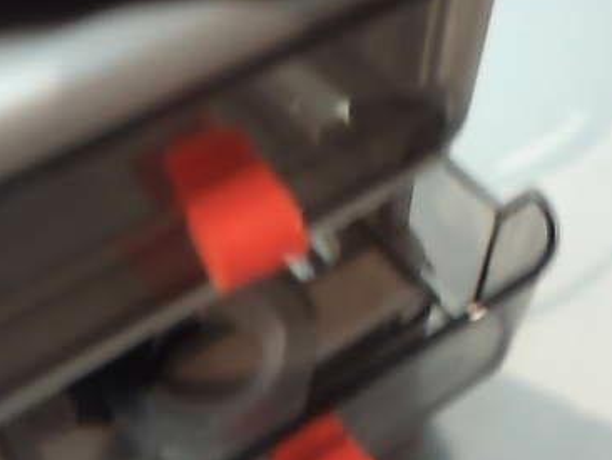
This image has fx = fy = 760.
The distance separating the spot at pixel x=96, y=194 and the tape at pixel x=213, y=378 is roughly 6.3 centimetres.
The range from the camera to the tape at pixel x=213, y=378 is 17.0 centimetres.
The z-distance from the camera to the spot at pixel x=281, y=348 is 17.5 centimetres.
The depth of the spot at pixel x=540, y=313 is 25.9 centimetres.
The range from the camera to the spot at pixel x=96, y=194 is 12.2 centimetres.
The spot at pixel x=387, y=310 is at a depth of 19.7 centimetres.
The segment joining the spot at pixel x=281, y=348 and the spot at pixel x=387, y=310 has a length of 3.5 centimetres.
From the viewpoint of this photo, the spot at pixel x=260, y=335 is 17.7 centimetres away.
